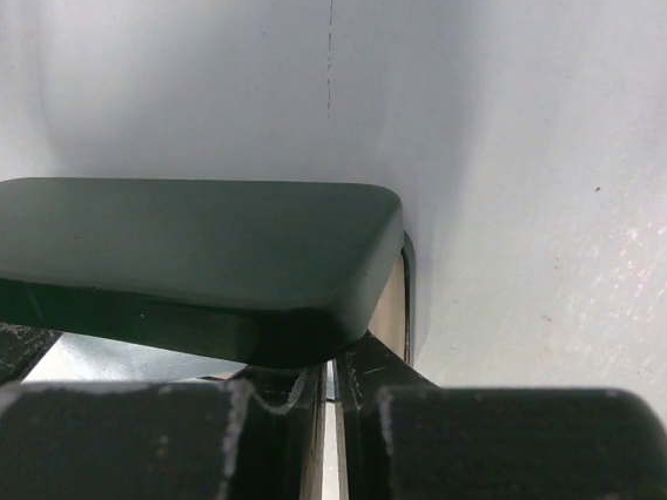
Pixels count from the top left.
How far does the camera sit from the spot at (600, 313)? In this image, the depth of the spot at (600, 313) is roughly 14.3 cm.
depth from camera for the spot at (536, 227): Judging by eye, the spot at (536, 227) is 14.2 cm from the camera.
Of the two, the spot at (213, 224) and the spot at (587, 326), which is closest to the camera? For the spot at (213, 224) versus the spot at (587, 326), closer to the camera is the spot at (213, 224).
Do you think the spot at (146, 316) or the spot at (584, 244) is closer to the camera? Between the spot at (146, 316) and the spot at (584, 244), the lens is nearest to the spot at (146, 316).
